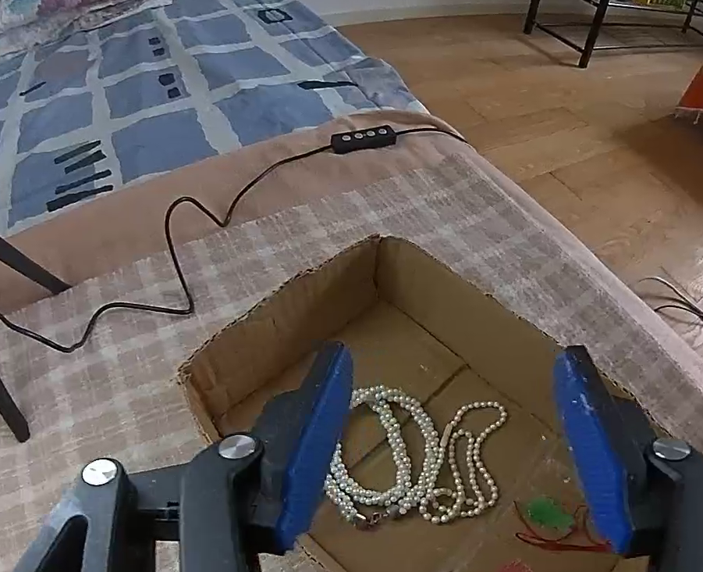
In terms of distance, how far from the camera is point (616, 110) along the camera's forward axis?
1.254 meters

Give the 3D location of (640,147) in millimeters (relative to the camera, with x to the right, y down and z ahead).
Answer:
(798, -380, 1124)

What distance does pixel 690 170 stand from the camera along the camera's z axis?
1069 mm

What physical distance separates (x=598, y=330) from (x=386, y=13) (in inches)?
64.06

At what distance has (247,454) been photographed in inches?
3.24

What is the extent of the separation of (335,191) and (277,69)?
319 millimetres

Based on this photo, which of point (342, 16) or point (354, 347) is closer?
point (354, 347)

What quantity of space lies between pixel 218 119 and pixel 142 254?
23.5cm

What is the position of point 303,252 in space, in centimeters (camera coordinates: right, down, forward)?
(-3.8, -2.6, 38.6)

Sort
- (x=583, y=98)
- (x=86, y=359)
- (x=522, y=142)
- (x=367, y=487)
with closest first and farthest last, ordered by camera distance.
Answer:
(x=367, y=487), (x=86, y=359), (x=522, y=142), (x=583, y=98)

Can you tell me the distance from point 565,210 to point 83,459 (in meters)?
0.960

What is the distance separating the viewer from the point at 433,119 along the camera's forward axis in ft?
1.740

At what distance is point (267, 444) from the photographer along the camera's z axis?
0.086 meters

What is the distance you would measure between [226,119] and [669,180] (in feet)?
3.586

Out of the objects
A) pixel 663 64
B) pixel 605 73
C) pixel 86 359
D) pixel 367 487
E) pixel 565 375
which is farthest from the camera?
pixel 663 64

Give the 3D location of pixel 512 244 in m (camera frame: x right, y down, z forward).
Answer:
(0.136, -0.034, 0.391)

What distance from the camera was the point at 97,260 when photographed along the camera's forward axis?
37.3 centimetres

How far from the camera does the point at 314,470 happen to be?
0.088 m

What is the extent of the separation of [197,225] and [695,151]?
4.672 ft

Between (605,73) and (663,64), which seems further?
(663,64)

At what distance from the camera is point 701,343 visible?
27.93 inches

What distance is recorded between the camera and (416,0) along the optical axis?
1581 mm
